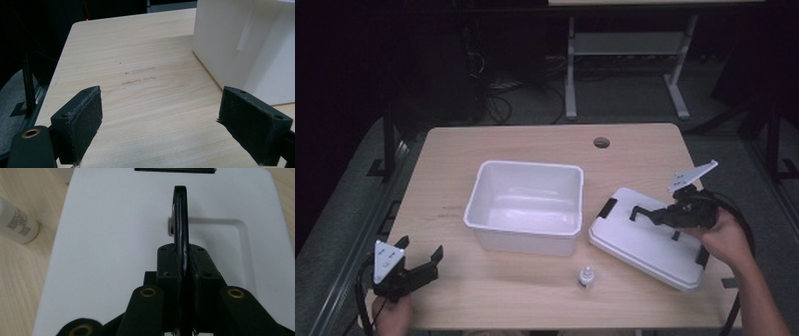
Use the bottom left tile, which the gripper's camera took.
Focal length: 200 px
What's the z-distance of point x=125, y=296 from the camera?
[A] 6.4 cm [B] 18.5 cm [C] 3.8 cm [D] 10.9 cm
D
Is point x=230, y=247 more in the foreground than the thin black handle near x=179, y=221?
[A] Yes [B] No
B
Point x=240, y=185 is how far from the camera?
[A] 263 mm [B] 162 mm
B
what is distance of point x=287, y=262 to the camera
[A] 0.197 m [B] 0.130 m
B
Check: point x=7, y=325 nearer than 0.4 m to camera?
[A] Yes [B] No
A
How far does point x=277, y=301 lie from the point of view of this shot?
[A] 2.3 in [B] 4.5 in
B
